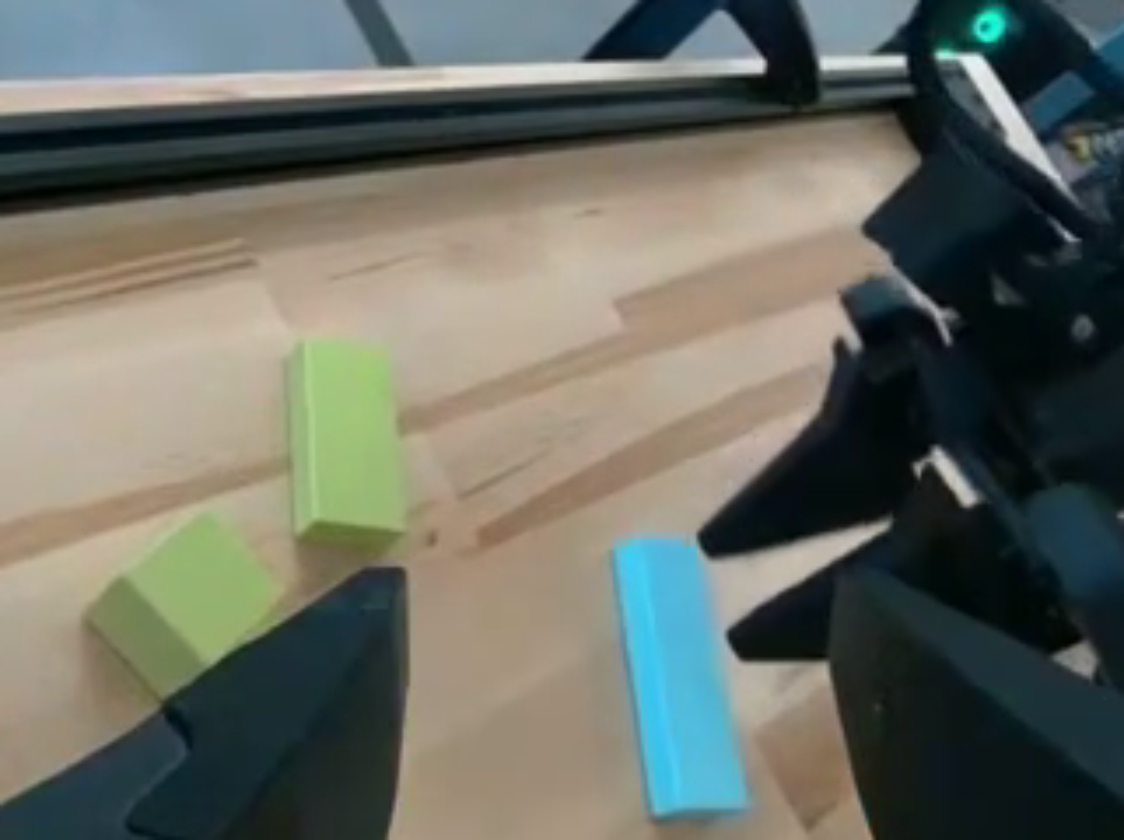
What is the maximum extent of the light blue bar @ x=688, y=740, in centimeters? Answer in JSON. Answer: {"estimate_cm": 8.9}
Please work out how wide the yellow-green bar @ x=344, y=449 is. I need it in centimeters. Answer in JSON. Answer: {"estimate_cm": 3.1}
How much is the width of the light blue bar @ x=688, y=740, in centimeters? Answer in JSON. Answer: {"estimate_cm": 2.9}
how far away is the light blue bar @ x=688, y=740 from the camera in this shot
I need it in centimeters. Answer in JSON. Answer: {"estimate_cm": 35.3}
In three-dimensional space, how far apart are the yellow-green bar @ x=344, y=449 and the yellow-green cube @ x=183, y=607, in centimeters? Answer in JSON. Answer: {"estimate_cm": 7.9}
